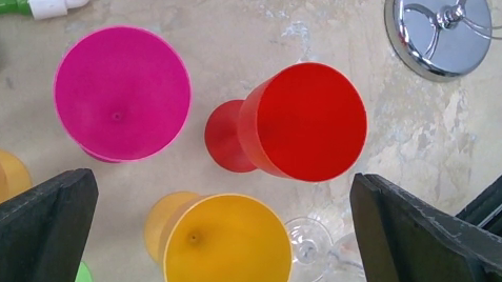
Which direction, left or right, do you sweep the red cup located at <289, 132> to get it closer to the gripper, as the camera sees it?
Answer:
left
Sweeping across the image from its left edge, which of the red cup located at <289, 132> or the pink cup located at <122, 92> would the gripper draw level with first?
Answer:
the pink cup
